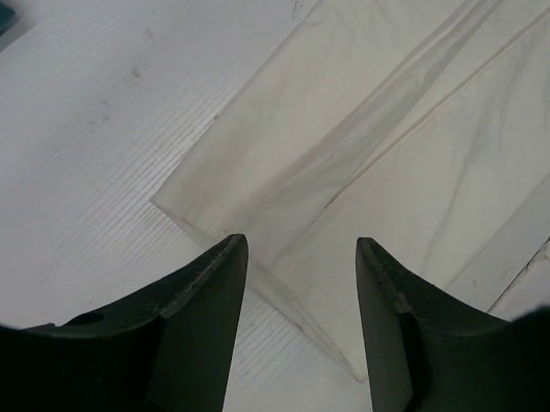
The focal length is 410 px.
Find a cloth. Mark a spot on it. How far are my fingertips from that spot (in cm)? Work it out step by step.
Where the fingertips would meet: pixel (300, 245), depth ≈ 14.9 cm
Cloth: pixel (446, 75), depth ≈ 33.2 cm
Ahead = object depth − fingertip depth = 33.2 − 14.9 = 18.3 cm
Right of the fingertips ≈ 11.3 cm
Down from the fingertips ≈ -11.8 cm
Straight-line distance = √(ahead² + right² + down²) = √(18.3² + 11.3² + (-11.8)²) = 24.5 cm
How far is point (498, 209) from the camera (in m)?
0.34
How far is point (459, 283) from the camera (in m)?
0.34
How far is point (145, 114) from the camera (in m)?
0.29
